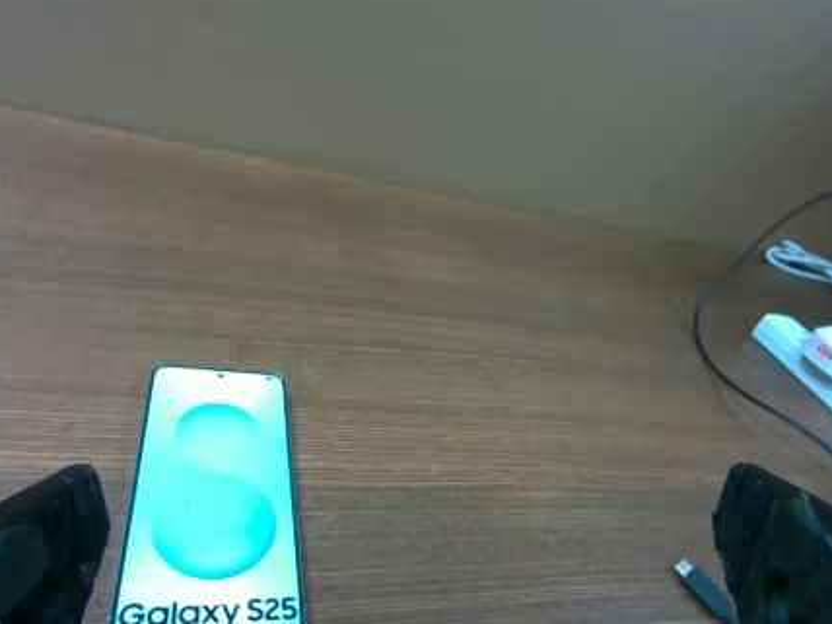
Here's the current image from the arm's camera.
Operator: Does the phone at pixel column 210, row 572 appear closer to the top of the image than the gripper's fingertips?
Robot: no
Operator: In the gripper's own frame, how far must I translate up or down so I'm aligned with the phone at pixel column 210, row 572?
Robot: down 14.0cm
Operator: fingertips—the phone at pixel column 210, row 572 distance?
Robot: 18.9cm
